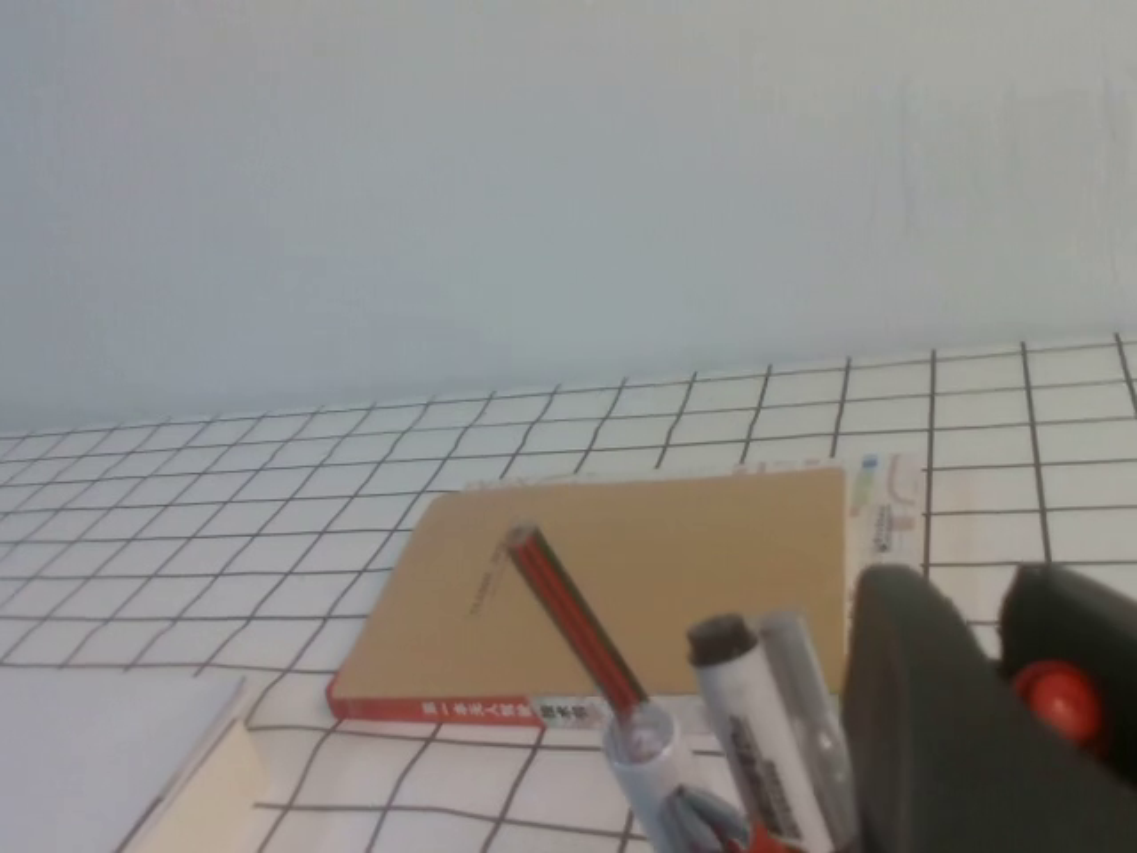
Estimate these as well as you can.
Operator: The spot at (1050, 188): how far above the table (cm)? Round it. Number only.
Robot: 9
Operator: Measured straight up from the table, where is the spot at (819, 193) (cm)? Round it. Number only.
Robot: 11
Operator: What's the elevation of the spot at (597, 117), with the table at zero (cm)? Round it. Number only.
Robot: 17
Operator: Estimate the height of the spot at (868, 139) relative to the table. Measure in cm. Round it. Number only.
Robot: 13
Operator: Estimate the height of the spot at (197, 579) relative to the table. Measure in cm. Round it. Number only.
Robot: 0
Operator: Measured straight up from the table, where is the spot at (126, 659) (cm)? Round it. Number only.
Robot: 0
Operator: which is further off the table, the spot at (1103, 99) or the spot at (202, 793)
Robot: spot at (1103, 99)
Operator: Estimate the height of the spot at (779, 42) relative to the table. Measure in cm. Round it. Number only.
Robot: 19
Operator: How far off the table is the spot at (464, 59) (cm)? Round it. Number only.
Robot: 22
